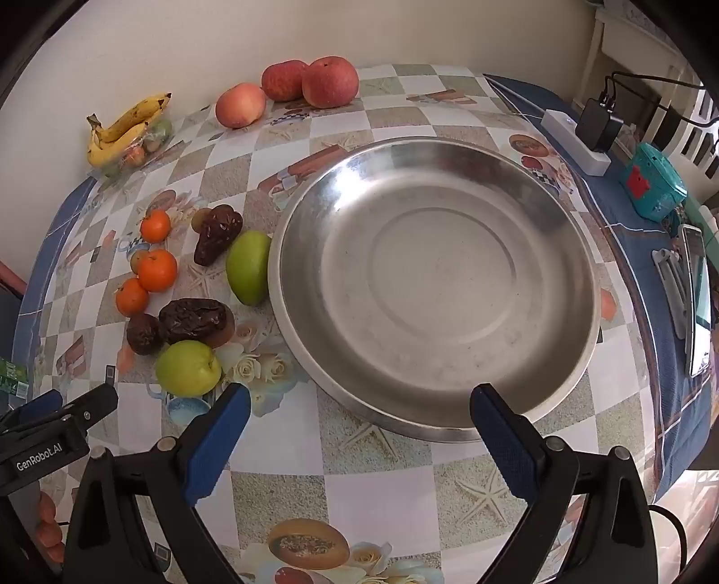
Estimate depth: pixel column 250, row 196.
[A] 197.6 cm
[B] 48.2 cm
[C] 97.6 cm
[D] 23.8 cm
D
How far is pixel column 388, row 295 located from pixel column 250, row 196?
[A] 10.4 cm
[B] 16.8 cm
B
I'm wondering how far pixel column 361, row 404 is from pixel column 481, row 103.
[A] 22.0 cm
[B] 41.7 cm
B
What is the depth value of pixel column 562, row 212?
[A] 16.7 cm
[B] 8.1 cm
A
is pixel column 485, row 276 closer than 10 cm to the camera
[A] Yes
[B] No
B
What is the depth value of pixel column 361, row 404?
[A] 13.0 cm
[B] 52.7 cm
[C] 33.0 cm
[D] 20.7 cm
A
